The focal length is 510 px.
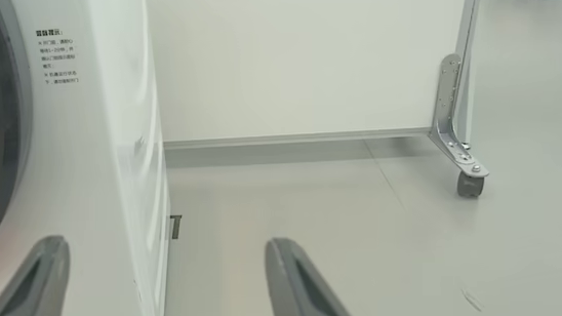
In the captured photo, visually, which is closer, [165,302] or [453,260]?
[165,302]

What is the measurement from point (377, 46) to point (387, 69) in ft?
0.163

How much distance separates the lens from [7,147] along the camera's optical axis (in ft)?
1.141

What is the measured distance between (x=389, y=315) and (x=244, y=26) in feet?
1.834

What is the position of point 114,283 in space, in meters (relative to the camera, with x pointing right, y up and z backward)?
(-0.164, -0.125, -0.476)

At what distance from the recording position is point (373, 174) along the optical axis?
111.1 centimetres

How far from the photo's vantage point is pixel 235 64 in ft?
3.291

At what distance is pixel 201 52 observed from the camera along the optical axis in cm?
98.3

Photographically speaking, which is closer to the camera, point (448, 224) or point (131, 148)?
point (131, 148)

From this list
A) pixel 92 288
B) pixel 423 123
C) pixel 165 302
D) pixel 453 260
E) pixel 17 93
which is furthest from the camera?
pixel 423 123

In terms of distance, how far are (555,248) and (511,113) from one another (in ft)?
1.875

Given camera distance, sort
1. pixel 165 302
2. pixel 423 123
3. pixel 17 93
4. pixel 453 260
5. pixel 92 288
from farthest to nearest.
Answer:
pixel 423 123 > pixel 453 260 > pixel 165 302 > pixel 92 288 > pixel 17 93

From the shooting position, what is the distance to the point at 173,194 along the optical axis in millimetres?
1021

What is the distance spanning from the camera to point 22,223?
1.398 feet

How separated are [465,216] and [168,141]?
0.571 m

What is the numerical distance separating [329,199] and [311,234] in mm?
125

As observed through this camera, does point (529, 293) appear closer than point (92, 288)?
No

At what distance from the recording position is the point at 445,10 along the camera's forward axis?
3.313 ft

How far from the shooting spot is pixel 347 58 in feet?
3.385

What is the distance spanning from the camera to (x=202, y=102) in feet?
3.390

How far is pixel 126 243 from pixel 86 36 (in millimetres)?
195

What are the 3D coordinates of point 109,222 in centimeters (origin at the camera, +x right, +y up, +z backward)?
(-15.6, -5.8, -44.2)

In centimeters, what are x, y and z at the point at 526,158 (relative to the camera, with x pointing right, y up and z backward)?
(48.2, -0.6, -118.1)
